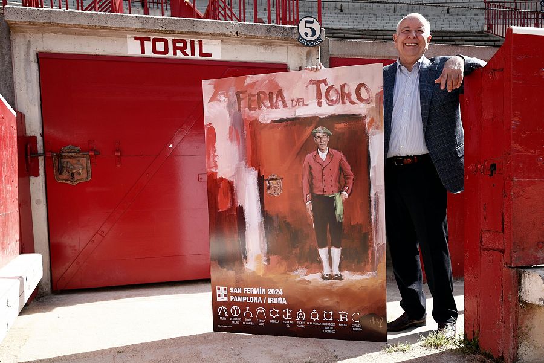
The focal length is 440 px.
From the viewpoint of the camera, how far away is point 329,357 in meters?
2.48

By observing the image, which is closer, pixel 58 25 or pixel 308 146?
pixel 308 146

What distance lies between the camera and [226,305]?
278 centimetres

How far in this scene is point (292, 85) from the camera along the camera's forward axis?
2.69 meters

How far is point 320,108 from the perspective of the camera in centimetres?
264

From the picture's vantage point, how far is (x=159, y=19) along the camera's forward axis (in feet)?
14.0

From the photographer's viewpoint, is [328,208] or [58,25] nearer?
[328,208]

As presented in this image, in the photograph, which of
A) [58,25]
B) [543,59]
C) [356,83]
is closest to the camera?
[543,59]

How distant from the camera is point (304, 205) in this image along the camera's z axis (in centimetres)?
269

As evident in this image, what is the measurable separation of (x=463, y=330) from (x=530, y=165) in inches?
45.2

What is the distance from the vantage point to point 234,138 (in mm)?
2791

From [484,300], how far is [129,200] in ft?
10.7

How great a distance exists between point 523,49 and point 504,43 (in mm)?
106

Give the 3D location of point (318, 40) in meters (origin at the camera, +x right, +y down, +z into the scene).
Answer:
(0.48, -1.47, 4.64)

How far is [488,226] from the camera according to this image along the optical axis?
7.54ft

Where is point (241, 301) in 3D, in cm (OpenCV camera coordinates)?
(-19, 74, 276)

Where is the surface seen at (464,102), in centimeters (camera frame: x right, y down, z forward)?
(112, -46, 258)

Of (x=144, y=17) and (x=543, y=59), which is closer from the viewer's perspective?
(x=543, y=59)

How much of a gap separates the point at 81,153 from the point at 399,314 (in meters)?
3.13

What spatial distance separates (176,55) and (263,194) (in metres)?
2.30

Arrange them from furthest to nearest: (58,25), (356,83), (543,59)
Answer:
1. (58,25)
2. (356,83)
3. (543,59)

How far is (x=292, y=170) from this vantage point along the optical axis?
106 inches

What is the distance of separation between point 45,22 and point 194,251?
2532 millimetres
